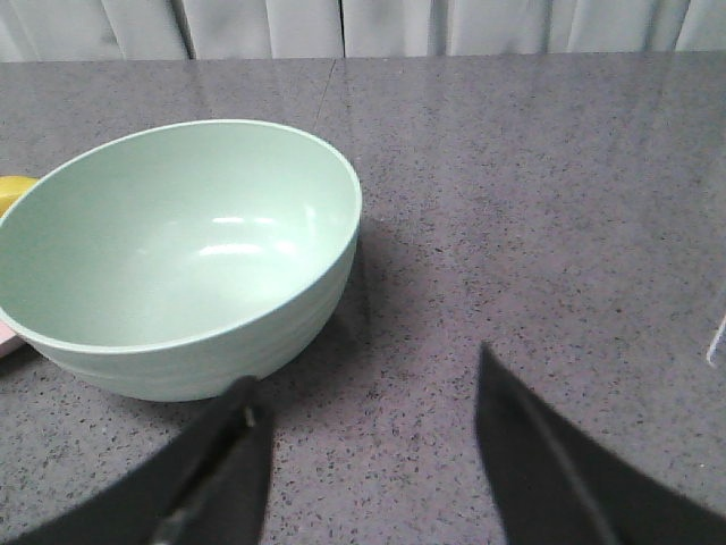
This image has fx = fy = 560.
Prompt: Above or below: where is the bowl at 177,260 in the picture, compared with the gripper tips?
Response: Above

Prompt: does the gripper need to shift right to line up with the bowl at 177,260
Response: No

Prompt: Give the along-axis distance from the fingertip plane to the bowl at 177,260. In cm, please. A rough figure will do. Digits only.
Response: 27

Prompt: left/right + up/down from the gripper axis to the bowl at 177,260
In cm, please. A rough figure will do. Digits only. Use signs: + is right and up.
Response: -13, -7

